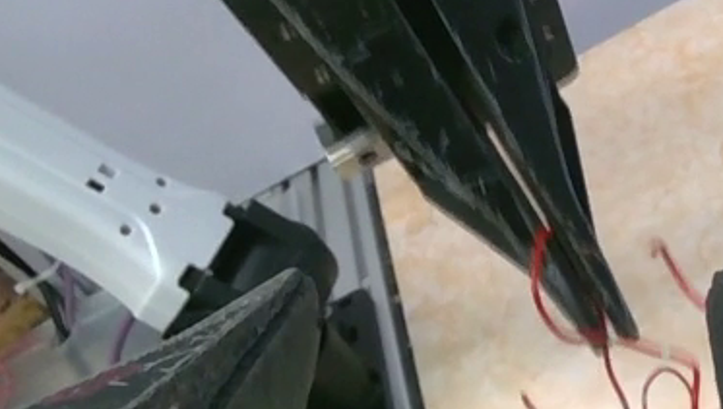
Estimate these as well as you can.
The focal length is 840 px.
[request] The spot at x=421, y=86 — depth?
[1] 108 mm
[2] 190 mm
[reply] 2
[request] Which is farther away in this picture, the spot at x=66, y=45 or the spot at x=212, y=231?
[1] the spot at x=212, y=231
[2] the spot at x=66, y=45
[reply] 2
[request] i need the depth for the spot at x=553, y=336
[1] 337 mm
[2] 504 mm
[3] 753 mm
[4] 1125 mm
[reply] 2
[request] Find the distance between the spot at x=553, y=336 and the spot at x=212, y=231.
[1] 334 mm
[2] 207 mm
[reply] 2
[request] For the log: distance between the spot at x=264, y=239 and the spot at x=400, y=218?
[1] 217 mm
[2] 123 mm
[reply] 1
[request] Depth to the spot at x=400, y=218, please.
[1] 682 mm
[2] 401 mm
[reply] 1
